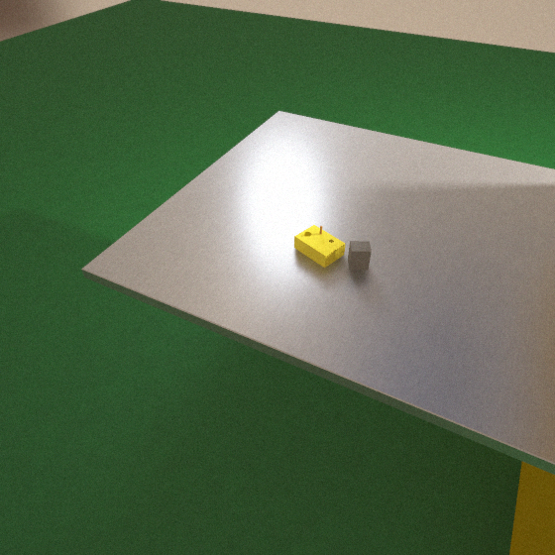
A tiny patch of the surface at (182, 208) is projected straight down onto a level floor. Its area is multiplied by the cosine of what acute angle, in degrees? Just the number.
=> 0
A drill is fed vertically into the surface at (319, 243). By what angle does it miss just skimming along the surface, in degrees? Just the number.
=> 90
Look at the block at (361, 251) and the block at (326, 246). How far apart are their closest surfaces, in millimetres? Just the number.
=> 15
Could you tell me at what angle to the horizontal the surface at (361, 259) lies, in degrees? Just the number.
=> 90
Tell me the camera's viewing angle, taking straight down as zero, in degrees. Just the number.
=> 47
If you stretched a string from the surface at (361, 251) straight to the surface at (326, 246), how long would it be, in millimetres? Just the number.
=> 85
